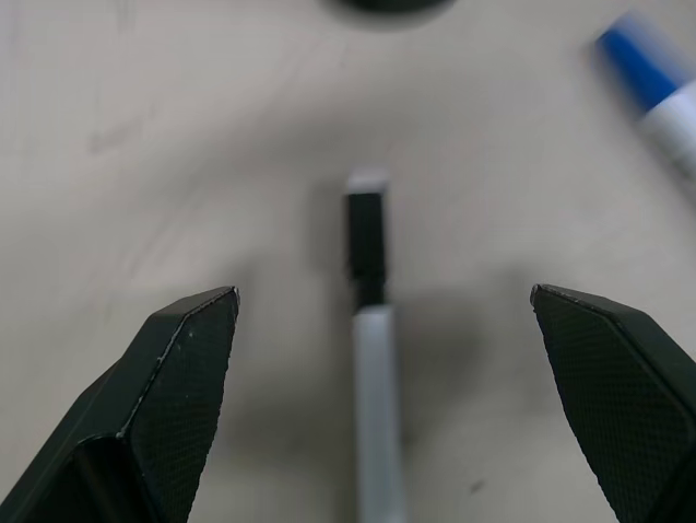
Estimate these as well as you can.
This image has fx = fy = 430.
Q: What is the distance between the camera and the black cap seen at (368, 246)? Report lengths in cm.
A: 11 cm
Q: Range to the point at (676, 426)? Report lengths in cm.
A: 6 cm
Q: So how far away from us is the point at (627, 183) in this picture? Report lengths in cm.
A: 12 cm
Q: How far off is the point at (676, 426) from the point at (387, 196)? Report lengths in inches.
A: 3 in
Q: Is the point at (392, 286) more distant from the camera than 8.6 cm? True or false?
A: true
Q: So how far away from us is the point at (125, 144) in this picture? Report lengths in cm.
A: 14 cm
